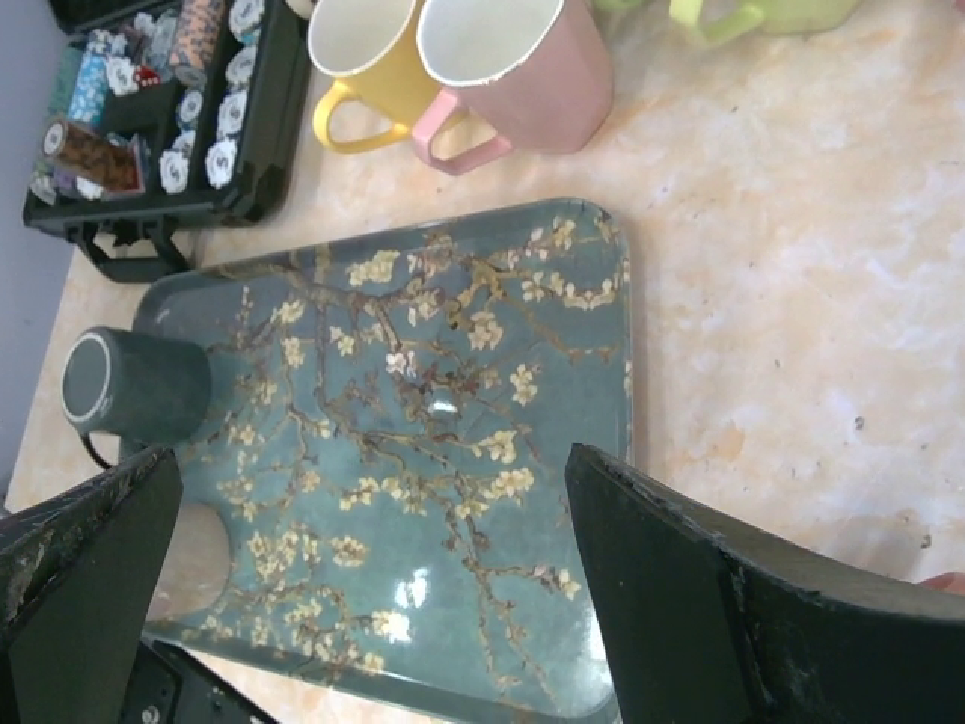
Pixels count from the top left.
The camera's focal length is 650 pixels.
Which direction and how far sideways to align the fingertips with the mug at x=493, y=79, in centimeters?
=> Approximately 5.6 centimeters to the right.
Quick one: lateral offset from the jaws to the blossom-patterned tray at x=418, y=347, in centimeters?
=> From here, 2.4 centimeters to the right.
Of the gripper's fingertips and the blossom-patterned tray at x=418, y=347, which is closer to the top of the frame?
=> The blossom-patterned tray at x=418, y=347 is closer to the top edge than the gripper's fingertips.
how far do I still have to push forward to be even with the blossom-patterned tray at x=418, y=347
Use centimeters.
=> 21.5 centimeters or so.
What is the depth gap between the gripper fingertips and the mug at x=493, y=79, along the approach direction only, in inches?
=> Something like 9.1 inches.
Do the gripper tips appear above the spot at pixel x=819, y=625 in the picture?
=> Yes.
